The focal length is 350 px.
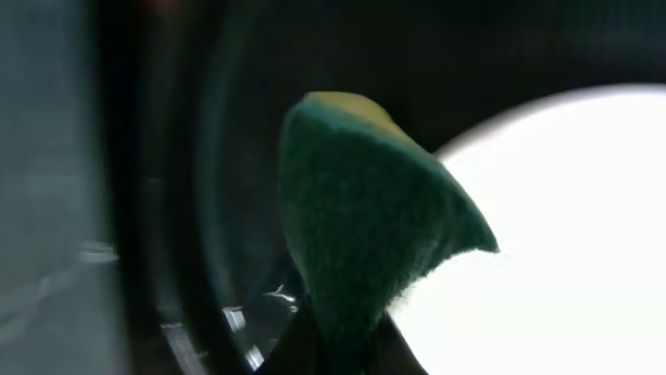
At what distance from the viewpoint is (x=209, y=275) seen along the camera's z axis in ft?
0.50

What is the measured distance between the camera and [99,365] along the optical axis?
172 millimetres

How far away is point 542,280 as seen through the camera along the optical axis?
0.457ft

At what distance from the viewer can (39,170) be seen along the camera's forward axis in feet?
0.52

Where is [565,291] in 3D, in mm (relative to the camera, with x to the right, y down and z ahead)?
(94, 42, 139)

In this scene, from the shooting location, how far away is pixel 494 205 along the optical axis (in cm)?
13.7

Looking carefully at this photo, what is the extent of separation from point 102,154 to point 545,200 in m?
0.18

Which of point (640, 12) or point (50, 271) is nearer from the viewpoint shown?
point (640, 12)

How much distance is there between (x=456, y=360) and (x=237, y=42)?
0.521 ft

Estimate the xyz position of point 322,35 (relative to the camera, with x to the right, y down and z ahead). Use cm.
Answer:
(-0.4, -5.7, 13.3)

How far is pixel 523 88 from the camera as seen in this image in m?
0.13

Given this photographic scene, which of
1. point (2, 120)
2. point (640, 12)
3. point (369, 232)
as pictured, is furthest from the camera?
point (2, 120)

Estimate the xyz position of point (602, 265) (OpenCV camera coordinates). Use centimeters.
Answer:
(10.6, 3.1, 13.5)

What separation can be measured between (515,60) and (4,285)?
0.799 feet

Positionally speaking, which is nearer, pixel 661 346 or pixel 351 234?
pixel 351 234

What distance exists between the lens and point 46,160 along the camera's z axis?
15.6 cm

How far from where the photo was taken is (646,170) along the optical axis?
0.13 meters

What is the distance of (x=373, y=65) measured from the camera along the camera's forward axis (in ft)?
0.44

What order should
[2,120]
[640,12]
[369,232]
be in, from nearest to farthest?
[369,232], [640,12], [2,120]

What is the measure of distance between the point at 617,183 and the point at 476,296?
0.225 feet

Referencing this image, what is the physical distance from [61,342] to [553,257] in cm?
22.6

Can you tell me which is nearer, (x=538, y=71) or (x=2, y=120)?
(x=538, y=71)

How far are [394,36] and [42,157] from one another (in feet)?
0.52
